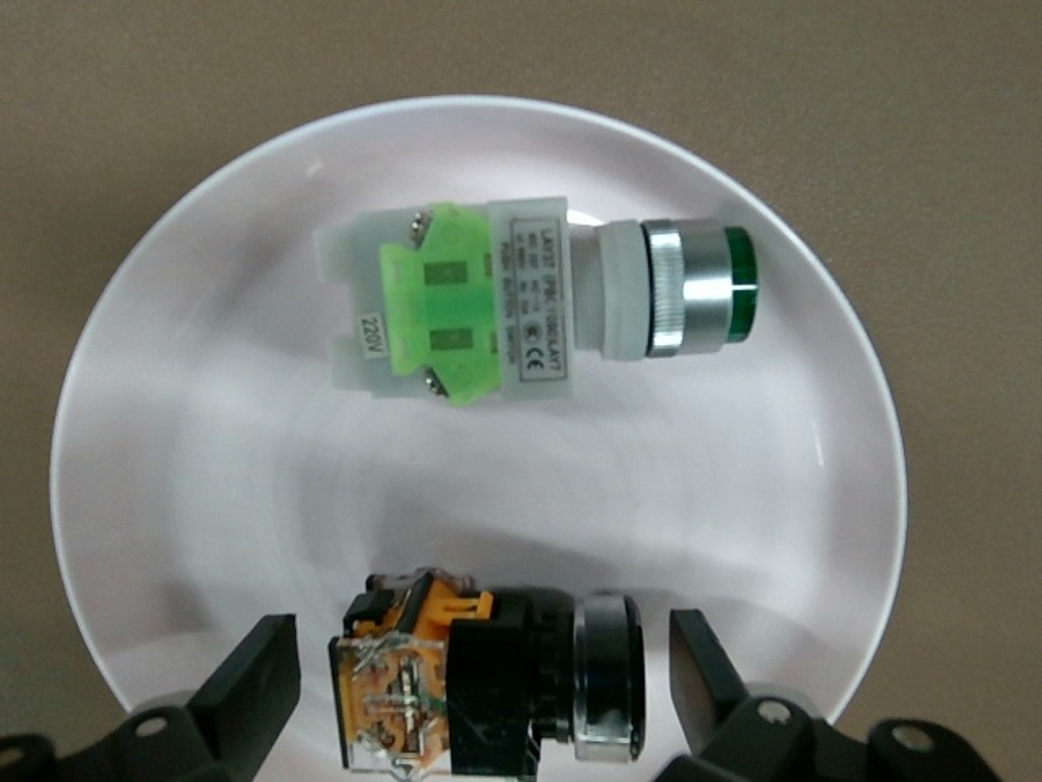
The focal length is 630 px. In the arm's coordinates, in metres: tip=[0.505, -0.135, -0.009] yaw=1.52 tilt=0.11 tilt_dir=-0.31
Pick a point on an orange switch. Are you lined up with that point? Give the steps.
Orange switch: at (487, 675)
Where the gripper would land: (483, 623)
Offset right in the picture: about 0.004 m
Offset up in the picture: about 0.007 m, after correcting for the viewing angle (in raw pixels, the point is below the landing spot)
Picture right, in the arm's axes = (cos(yaw), sin(yaw)) = (cos(1.52), sin(1.52)) = (0.051, 0.999)
Picture up, in the arm's axes = (-sin(yaw), cos(yaw)) = (-0.999, 0.051)
Move = offset right * picture right + offset up * picture up = 0.004 * (0.051, 0.999) + 0.007 * (-0.999, 0.051) = (-0.007, 0.004) m
Target = tip + move = (0.505, -0.135) + (-0.007, 0.004) = (0.498, -0.131) m
Length of the move = sqrt((-0.007)^2 + 0.004^2) = 0.008 m
Lined up (within 0.02 m)? 0.008 < 0.02, so yes
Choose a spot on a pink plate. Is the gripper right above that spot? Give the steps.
Pink plate: at (194, 491)
Where the gripper would land: (483, 623)
Offset right in the picture: about -0.069 m
Offset up in the picture: about 0.039 m
Picture right, in the arm's axes = (cos(yaw), sin(yaw)) = (cos(1.52), sin(1.52)) = (0.051, 0.999)
Picture up, in the arm's axes = (-sin(yaw), cos(yaw)) = (-0.999, 0.051)
Move = offset right * picture right + offset up * picture up = -0.069 * (0.051, 0.999) + 0.039 * (-0.999, 0.051) = (-0.042, -0.067) m
Target = tip + move = (0.505, -0.135) + (-0.042, -0.067) = (0.463, -0.202) m
Length of the move = sqrt((-0.042)^2 + (-0.067)^2) = 0.079 m
Lined up (within 0.02 m)? 0.079 >= 0.02, so no
